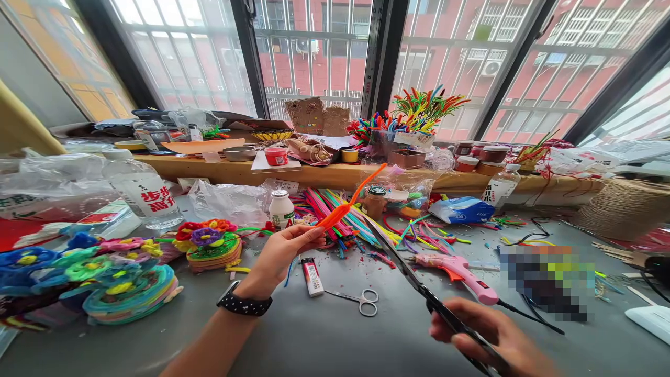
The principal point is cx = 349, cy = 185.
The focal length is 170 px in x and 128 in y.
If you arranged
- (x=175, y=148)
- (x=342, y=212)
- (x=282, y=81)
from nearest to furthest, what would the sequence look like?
(x=342, y=212) → (x=175, y=148) → (x=282, y=81)

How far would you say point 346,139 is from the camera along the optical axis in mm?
874

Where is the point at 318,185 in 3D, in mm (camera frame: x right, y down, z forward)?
(-107, -1, 577)

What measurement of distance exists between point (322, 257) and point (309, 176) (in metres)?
0.325

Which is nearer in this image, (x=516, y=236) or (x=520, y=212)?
(x=516, y=236)

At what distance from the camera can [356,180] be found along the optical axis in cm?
55.1

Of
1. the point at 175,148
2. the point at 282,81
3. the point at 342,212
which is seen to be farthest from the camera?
the point at 282,81

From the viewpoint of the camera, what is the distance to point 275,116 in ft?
3.452

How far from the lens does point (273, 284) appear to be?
196 mm

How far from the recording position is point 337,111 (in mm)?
1019

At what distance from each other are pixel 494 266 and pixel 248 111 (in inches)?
60.13

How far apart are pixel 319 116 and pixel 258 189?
0.858 meters

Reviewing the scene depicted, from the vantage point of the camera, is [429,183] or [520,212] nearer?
[429,183]

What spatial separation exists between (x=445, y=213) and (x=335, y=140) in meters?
0.673

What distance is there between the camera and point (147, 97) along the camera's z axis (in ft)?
3.327

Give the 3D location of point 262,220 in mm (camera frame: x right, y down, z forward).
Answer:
(-204, 106, 387)

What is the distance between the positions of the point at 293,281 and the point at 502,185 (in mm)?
633

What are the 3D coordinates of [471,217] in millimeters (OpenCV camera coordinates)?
(341, 116, 465)

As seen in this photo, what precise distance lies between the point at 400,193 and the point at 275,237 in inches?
14.76

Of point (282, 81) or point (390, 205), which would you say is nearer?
point (390, 205)

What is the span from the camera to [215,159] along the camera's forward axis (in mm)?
542

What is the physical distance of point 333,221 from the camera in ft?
0.844

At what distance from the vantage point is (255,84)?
36.26 inches
